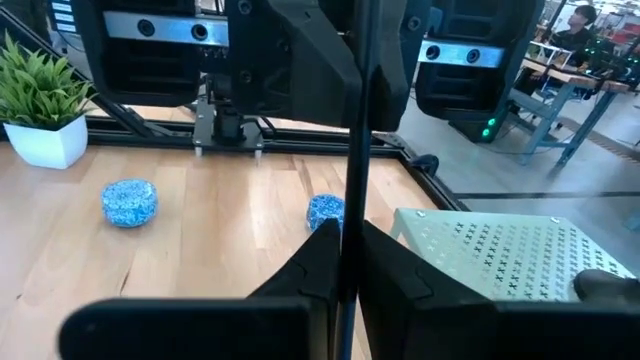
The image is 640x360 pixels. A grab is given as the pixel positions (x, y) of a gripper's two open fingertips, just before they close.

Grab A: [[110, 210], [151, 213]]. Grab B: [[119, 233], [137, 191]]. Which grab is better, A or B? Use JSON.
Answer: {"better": "B", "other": "too_narrow"}

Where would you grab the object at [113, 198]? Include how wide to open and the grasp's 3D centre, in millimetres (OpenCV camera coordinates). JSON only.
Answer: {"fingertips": [[93, 216], [166, 205]], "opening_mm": 83, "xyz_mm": [-242, 43, 419]}

